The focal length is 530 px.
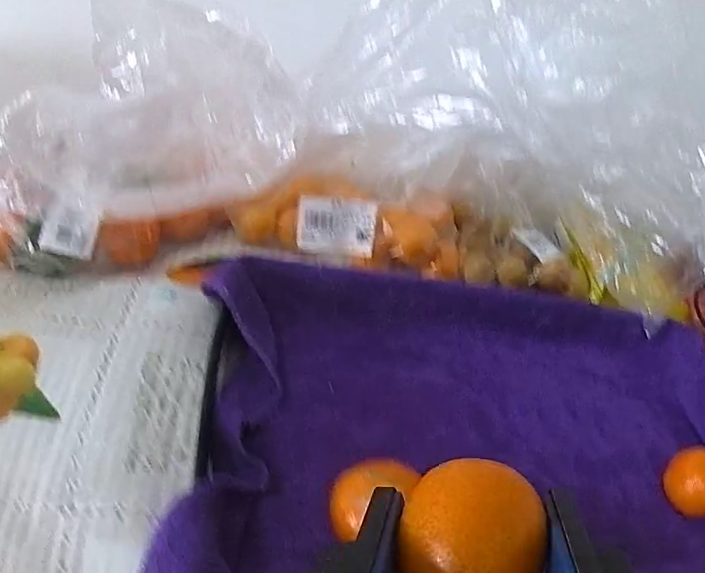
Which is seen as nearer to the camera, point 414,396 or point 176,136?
point 176,136

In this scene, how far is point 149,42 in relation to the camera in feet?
0.78

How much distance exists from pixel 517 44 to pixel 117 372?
0.25 meters

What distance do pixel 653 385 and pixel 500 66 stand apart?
10.23 inches

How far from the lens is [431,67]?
218 millimetres

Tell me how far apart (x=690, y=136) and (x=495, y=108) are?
117 millimetres

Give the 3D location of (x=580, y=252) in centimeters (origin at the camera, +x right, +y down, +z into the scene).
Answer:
(18.9, -3.2, 41.2)

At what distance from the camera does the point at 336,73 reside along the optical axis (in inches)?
10.76

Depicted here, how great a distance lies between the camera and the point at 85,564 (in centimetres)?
17.2

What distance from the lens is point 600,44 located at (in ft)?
1.00

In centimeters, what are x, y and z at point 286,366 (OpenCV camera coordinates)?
(-3.6, 4.2, 28.0)

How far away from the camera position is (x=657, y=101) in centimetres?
24.2

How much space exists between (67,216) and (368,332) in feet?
0.66

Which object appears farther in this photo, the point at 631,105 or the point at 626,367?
the point at 626,367

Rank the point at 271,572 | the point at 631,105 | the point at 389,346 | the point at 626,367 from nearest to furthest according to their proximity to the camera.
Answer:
the point at 271,572 → the point at 631,105 → the point at 389,346 → the point at 626,367

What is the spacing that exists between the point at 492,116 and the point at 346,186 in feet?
0.53

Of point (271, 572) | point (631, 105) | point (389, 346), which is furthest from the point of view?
point (389, 346)

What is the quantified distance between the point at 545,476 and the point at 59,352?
275 mm

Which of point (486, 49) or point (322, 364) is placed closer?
point (486, 49)

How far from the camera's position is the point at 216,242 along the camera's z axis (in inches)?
14.84

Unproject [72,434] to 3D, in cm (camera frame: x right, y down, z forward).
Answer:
(-13.9, 6.3, 22.1)

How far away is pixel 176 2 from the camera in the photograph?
0.766 ft

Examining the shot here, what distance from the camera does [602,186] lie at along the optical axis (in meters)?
0.31
